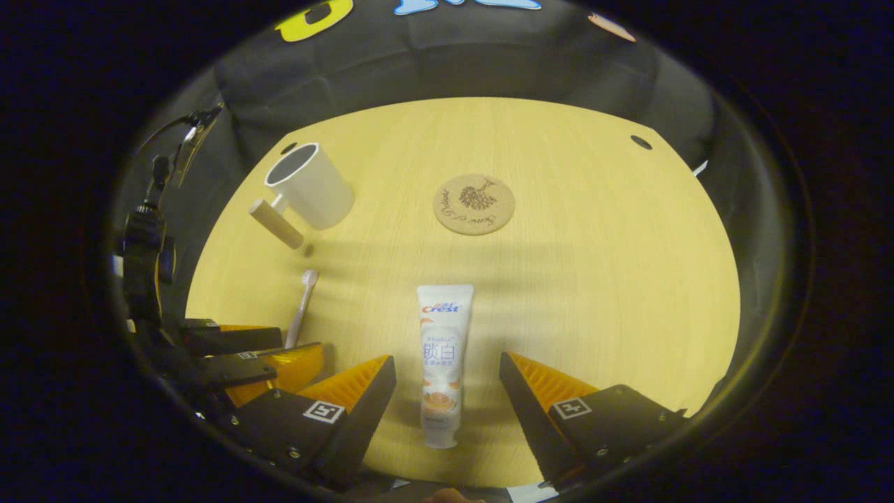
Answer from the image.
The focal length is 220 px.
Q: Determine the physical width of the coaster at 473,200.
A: 89 mm
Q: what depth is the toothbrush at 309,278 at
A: 211 mm
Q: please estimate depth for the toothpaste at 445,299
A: 181 mm
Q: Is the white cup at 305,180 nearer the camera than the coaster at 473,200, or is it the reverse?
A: the white cup
